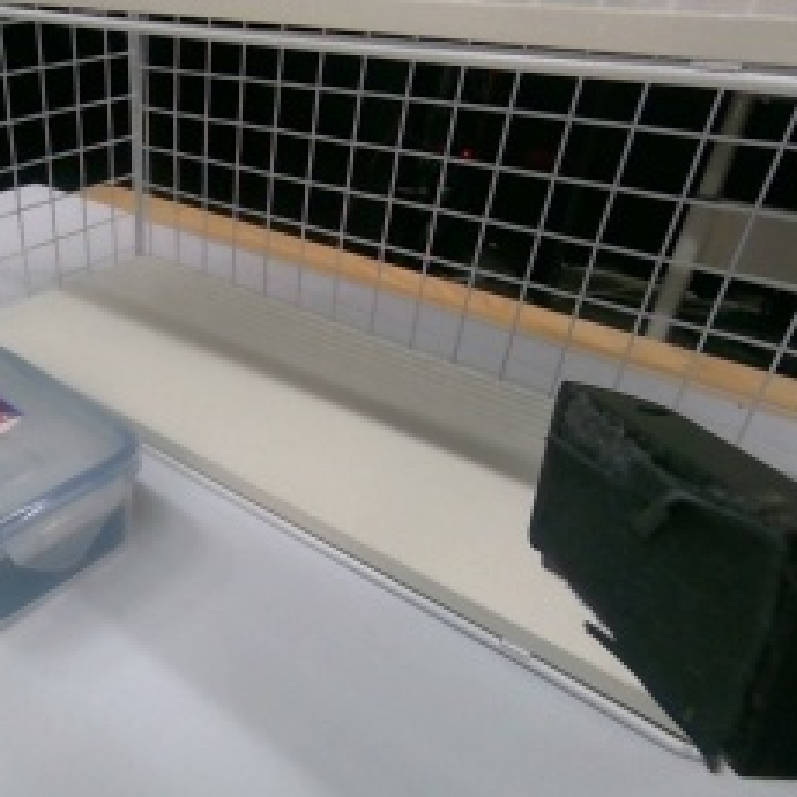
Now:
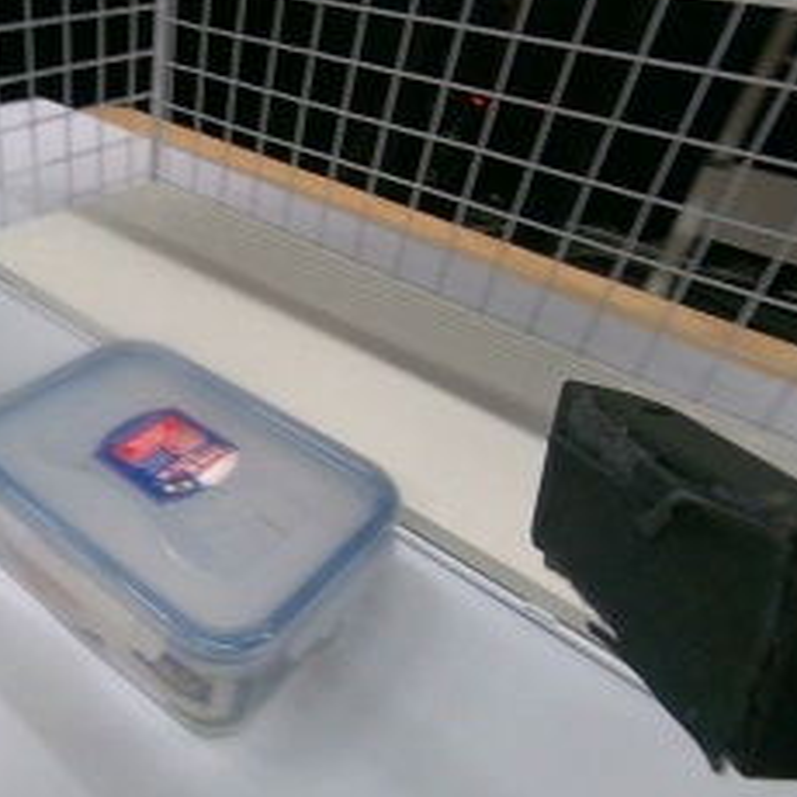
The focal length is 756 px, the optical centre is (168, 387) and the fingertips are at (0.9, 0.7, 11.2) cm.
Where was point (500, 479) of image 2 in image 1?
[473, 520]
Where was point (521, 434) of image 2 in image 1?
[496, 477]
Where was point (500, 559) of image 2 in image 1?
[473, 599]
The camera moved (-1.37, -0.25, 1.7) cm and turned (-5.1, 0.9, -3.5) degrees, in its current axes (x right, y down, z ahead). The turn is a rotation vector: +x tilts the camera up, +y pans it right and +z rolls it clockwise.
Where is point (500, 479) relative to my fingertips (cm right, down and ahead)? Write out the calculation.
Same point in image 1: (473, 520)
Lens distortion: small
Corrected for the turn = (473, 520) rotated by (5.1, -0.9, 3.5) degrees = (449, 469)
Disparity in x = 449 - 500 = -51 px
Pixels from centre = 449 - 168 = 281 px
Depth = (focal length * move right - pixels from centre * move ahead) / disparity = (756 * (-1.37) - 281 * 1.7) / (-51) = (-1035.72 - 477.7) / (-51) = -1513.42 / (-51) = 29.7 cm
Right of the camera = (x - centre x) * depth / focal length = (500 - 168) * 29.7 / 756 = 13.0 cm
Down from the camera = (y - centre y) * depth / focal length = (479 - 387) * 29.7 / 756 = 3.6 cm
From the fingertips = (right, down, depth) - fingertips = (13.0, 3.6, 29.7) - (0.9, 0.7, 11.2) = (12.1, 2.9, 18.5) cm
Between the fingers? no
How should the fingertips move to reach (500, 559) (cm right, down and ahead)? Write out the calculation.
Same point in image 1: (473, 599)
Lens distortion: small
Corrected for the turn = (473, 599) rotated by (5.1, -0.9, 3.5) degrees = (442, 544)
Disparity in x = 442 - 500 = -58 px
Pixels from centre = 442 - 168 = 274 px
Depth = (focal length * move right - pixels from centre * move ahead) / disparity = (756 * (-1.37) - 274 * 1.7) / (-58) = (-1035.72 - 465.8) / (-58) = -1501.52 / (-58) = 25.9 cm
Right of the camera = (x - centre x) * depth / focal length = (500 - 168) * 25.9 / 756 = 11.4 cm
Down from the camera = (y - centre y) * depth / focal length = (559 - 387) * 25.9 / 756 = 5.9 cm
From the fingertips = (right, down, depth) - fingertips = (11.4, 5.9, 25.9) - (0.9, 0.7, 11.2) = (10.5, 5.2, 14.7) cm
Between the fingers? no
